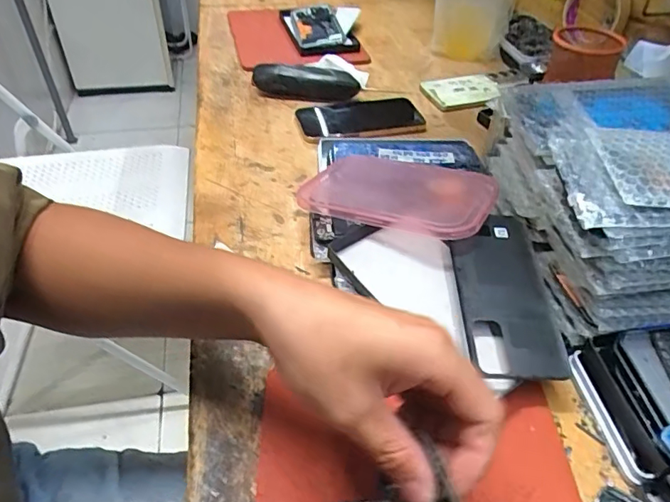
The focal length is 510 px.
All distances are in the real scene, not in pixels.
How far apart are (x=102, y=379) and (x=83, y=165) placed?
17.96 inches

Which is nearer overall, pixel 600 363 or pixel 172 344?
pixel 600 363

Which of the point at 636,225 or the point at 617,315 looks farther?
the point at 617,315

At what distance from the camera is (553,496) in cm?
32.0

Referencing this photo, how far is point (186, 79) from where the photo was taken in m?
1.882

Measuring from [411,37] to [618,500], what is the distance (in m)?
0.725

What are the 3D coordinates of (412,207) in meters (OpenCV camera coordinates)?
(0.068, -0.037, 0.447)

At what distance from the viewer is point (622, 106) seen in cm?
41.0

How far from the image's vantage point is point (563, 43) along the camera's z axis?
0.619 m

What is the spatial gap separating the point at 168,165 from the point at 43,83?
2.648 feet

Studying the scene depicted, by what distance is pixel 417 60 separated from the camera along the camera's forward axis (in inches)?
30.54

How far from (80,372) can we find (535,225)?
1.020m

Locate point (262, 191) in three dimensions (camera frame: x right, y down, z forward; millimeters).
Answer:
(-76, -62, 534)

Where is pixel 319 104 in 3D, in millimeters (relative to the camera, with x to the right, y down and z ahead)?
(-19, -185, 652)

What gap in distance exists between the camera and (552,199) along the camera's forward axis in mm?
383

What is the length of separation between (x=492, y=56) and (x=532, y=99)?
1.323 feet

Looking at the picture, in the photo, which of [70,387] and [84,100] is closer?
[70,387]

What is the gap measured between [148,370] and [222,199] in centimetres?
59.2

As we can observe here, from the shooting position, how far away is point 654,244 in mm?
328

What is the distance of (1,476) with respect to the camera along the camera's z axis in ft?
1.141

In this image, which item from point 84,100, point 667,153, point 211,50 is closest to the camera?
point 667,153

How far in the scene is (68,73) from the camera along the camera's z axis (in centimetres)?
174.9

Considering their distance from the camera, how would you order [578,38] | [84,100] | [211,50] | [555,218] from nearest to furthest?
[555,218] < [578,38] < [211,50] < [84,100]
